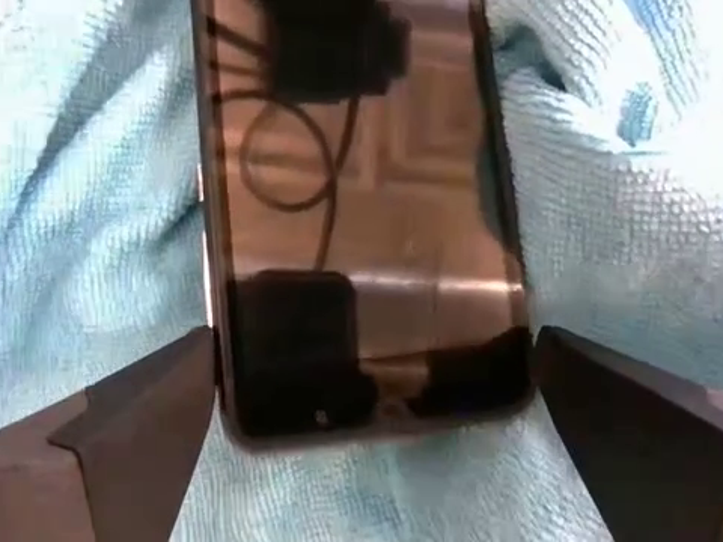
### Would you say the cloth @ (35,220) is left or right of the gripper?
left

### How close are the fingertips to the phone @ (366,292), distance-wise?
1.5 centimeters

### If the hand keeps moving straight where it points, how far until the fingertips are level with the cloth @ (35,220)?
1.5 centimeters

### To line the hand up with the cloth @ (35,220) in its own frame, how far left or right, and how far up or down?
8.3 centimeters left and 2.7 centimeters up

